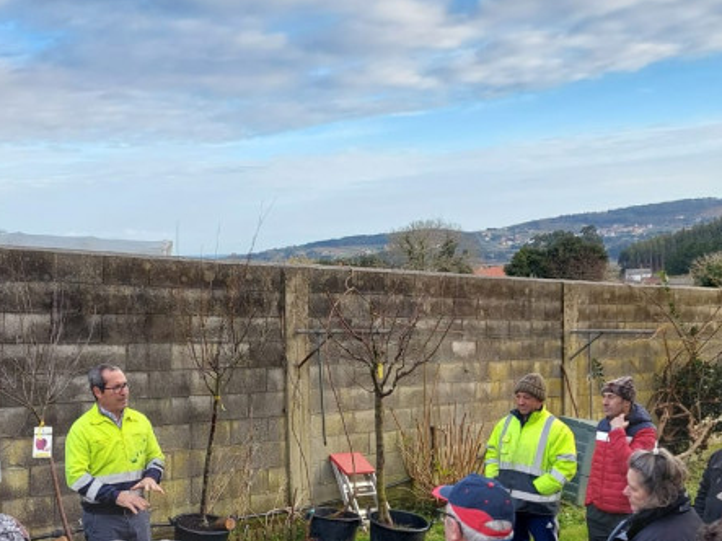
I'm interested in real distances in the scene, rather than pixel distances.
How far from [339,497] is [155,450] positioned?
3.02 m

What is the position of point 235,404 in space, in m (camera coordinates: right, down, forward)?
(-1.08, 1.15, 7.34)

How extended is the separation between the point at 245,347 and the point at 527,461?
2626 millimetres

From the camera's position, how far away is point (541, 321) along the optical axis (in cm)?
1033

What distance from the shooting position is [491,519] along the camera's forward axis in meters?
2.70

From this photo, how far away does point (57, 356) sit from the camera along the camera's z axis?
6123 millimetres

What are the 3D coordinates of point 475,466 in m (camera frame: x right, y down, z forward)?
(1.11, 1.95, 8.65)

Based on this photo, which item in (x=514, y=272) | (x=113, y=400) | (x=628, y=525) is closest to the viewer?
(x=628, y=525)

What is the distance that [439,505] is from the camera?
323 inches

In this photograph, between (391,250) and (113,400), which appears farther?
(391,250)

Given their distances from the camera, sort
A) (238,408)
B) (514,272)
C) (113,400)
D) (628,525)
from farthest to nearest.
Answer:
(514,272), (238,408), (113,400), (628,525)

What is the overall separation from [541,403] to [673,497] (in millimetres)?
2705

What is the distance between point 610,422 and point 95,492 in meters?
3.41

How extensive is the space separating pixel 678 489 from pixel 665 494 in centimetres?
5

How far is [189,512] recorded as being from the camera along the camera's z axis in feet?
22.6

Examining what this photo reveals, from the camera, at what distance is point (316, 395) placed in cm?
796

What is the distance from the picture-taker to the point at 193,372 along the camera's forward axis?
7020mm

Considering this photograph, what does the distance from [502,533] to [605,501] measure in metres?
3.53

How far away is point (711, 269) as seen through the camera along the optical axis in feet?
60.1

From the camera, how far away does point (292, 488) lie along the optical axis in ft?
25.2

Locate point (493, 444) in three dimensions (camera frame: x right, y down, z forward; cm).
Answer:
(91, 123, 620)

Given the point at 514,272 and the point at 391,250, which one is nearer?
the point at 514,272

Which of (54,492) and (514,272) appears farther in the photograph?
(514,272)
